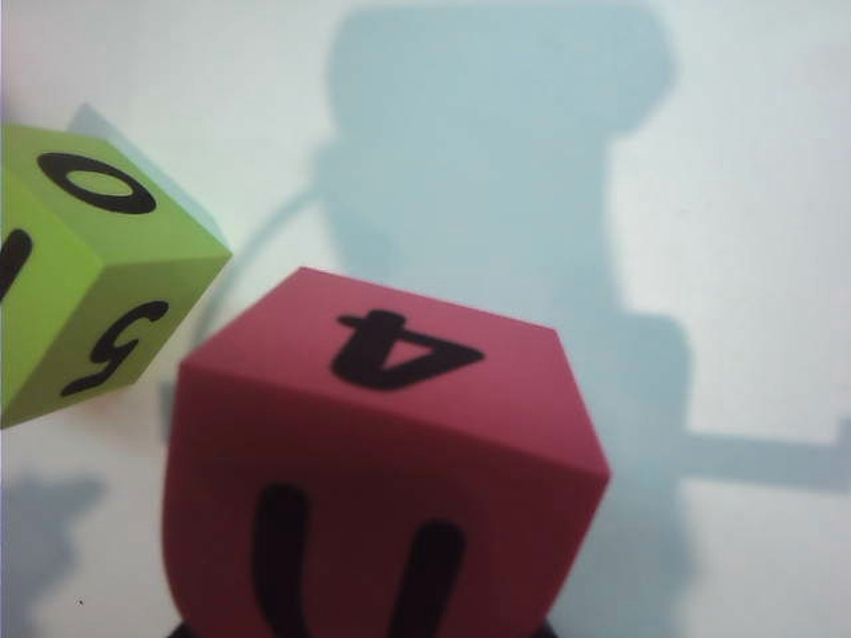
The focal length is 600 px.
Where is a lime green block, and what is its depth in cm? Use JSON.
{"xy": [120, 265], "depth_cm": 12.7}
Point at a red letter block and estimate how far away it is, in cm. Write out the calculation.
Pixel: (388, 472)
Edge pixels: (170, 453), (601, 453)
Size in the image = 601 - 170 = 431 px
Actual size ≈ 5.0 cm
Depth = focal length · actual size / size in the image = 600 · 5.0 / 431 = 7.0 cm
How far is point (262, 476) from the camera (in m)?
0.069
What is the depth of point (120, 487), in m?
0.187
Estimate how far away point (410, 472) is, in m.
0.068
